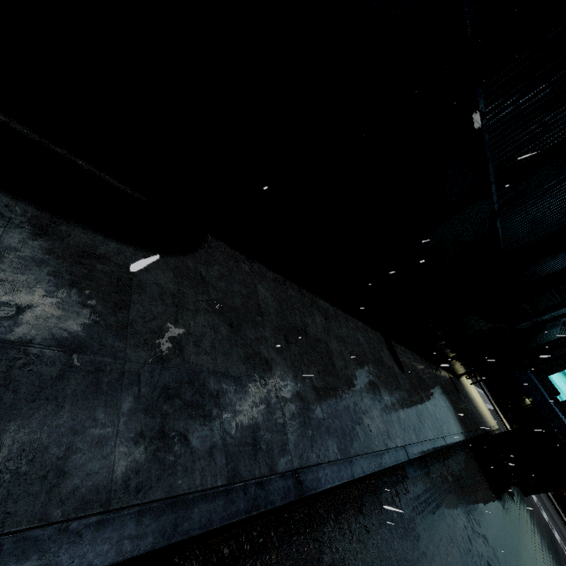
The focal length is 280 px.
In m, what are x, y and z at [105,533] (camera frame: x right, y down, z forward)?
(-1.34, 1.90, 2.15)

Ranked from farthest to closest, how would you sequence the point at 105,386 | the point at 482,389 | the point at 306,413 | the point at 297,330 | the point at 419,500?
the point at 482,389 > the point at 419,500 > the point at 297,330 > the point at 306,413 > the point at 105,386

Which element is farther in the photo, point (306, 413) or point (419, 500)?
point (419, 500)

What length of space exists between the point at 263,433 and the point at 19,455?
8.72ft

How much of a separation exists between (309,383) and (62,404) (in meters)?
4.10

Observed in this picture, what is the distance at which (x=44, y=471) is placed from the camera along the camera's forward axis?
208 centimetres

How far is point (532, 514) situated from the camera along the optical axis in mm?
20688

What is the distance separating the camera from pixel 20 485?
196 cm

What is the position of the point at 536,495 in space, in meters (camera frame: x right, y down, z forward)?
(25.66, 21.54, 28.66)

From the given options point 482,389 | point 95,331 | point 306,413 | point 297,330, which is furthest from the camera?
point 482,389

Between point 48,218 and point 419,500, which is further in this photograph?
point 419,500

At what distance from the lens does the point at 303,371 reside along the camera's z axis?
18.4ft

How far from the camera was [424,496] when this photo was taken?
7637 millimetres

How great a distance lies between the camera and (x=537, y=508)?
78.9 feet

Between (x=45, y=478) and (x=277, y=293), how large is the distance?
15.9ft

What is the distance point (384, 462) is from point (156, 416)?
5.50 metres

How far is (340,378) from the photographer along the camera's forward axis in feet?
22.0

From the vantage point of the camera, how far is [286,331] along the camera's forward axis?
5922 millimetres

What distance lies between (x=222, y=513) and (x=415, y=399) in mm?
10082

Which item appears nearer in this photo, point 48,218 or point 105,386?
point 105,386

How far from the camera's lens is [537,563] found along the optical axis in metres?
13.8

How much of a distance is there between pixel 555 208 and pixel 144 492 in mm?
11099

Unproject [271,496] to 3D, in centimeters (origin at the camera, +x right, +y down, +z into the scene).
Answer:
(-15, 262, 348)
